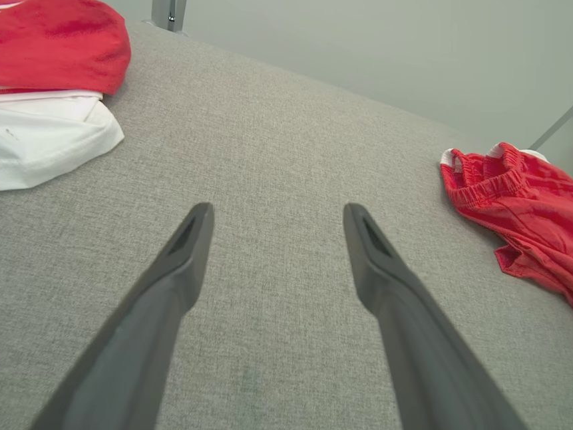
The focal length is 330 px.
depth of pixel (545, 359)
24.8 cm

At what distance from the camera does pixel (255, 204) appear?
22.5 cm

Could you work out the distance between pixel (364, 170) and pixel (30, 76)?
26.4 cm

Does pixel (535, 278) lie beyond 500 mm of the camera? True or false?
False

